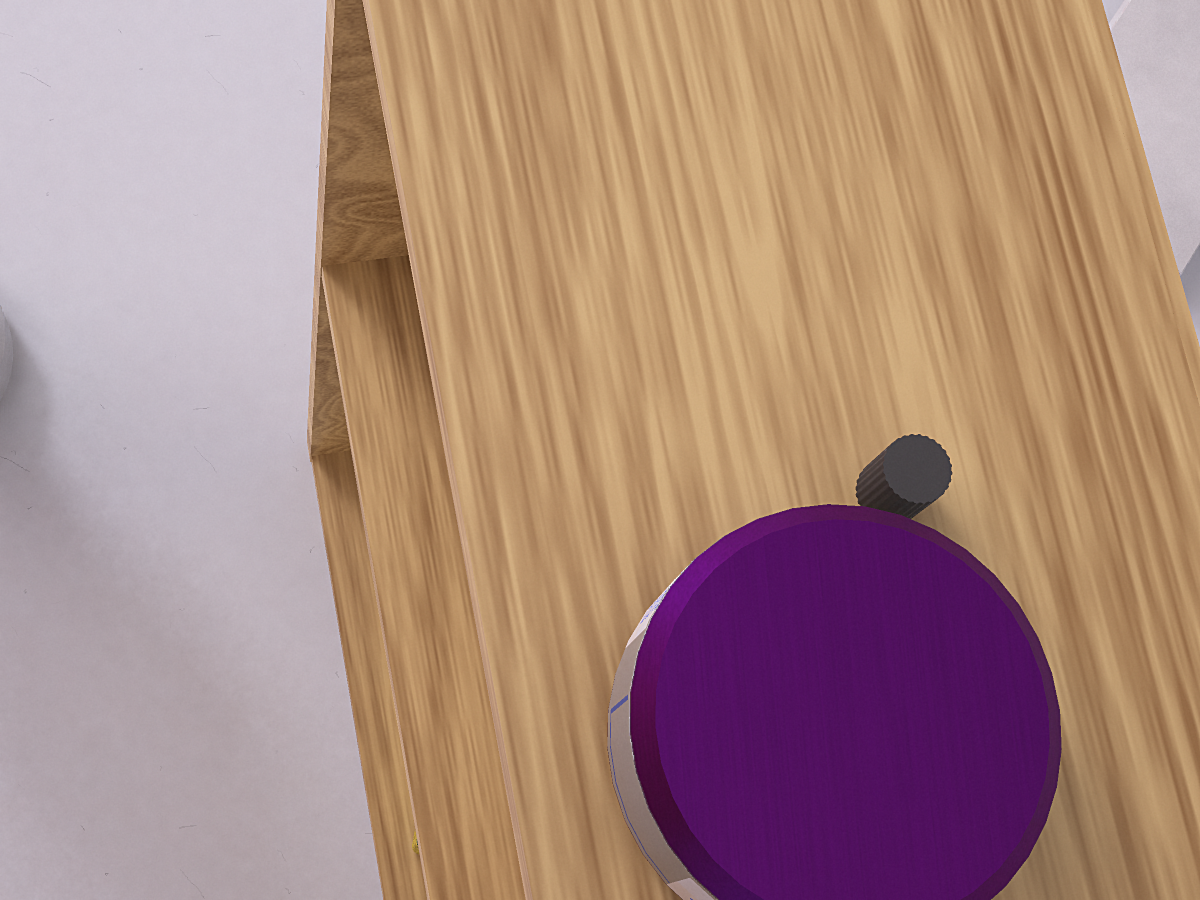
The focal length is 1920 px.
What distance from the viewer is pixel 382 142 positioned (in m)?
0.582

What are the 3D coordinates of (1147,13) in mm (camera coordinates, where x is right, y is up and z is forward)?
(292, 233, 1025)

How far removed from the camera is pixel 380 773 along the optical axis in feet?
2.873

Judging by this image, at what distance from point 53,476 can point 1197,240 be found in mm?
584

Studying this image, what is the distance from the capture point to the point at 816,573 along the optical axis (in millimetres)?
370

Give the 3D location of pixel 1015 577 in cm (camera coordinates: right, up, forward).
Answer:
(8.9, -2.7, 41.3)

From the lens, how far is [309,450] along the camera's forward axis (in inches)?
35.92

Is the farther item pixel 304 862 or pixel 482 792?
pixel 304 862

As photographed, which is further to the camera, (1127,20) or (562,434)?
(1127,20)

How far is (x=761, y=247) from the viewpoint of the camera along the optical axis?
425mm

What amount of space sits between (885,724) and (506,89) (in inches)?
6.43

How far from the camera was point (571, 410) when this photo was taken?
408mm

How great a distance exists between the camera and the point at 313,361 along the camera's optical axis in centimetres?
78.7

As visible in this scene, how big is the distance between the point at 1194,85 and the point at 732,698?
29.82 inches

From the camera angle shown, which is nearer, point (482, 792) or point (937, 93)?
point (937, 93)

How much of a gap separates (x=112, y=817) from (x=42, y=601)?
0.342 feet

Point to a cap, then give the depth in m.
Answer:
(905, 476), 0.394 m

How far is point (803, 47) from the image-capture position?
440mm
